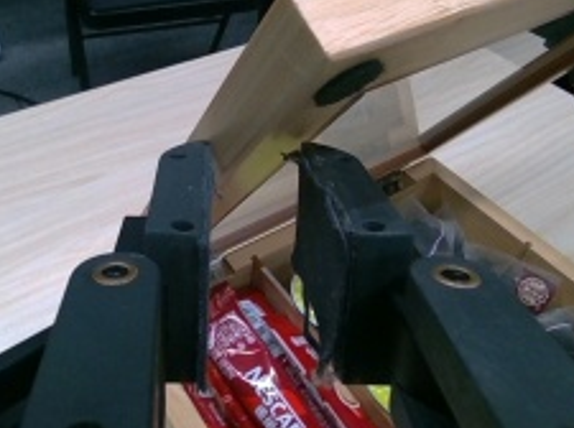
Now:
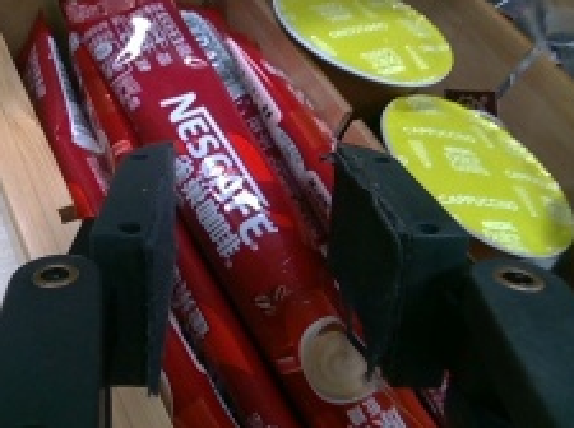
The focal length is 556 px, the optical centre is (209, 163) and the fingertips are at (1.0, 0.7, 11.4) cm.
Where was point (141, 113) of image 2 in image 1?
[235, 381]
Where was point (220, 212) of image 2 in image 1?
out of view
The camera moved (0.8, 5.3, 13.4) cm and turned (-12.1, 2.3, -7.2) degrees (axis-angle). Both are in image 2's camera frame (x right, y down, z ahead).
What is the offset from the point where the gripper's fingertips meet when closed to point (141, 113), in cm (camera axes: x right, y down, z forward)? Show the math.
In image 1: (235, 381)
Lens distortion: small
With the camera's turn undone = (235, 381) rotated by (12.1, -2.3, 7.2) degrees = (193, 254)
Disparity in y = 254 - 113 = 141 px
Pixels from centre = 254 - 163 = 91 px
Depth = (focal length * move down - pixels from centre * move ahead) / disparity = (556 * 5.3 - 91 * 13.4) / 141 = (2946.8 - 1219.4) / 141 = 1727.4 / 141 = 12.3 cm
Right of the camera = (x - centre x) * depth / focal length = (141 - 209) * 12.3 / 556 = -1.5 cm
Down from the camera = (y - centre y) * depth / focal length = (113 - 163) * 12.3 / 556 = -1.1 cm
From the fingertips = (right, down, depth) - fingertips = (-1.5, -1.1, 12.3) - (1.0, 0.7, 11.4) = (-2.5, -1.8, 0.9) cm
Between the fingers? maybe
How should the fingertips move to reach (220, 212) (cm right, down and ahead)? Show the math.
In image 1: out of view, so can't triangulate
Depth by eye ~ 10.7 cm
Right of the camera = (x - centre x) * depth / focal length = (220 - 209) * 10.7 / 556 = 0.2 cm
Down from the camera = (y - centre y) * depth / focal length = (212 - 163) * 10.7 / 556 = 0.9 cm
From the fingertips = (right, down, depth) - fingertips = (0.2, 0.9, 10.7) - (1.0, 0.7, 11.4) = (-0.8, 0.2, -0.7) cm
Between the fingers? yes
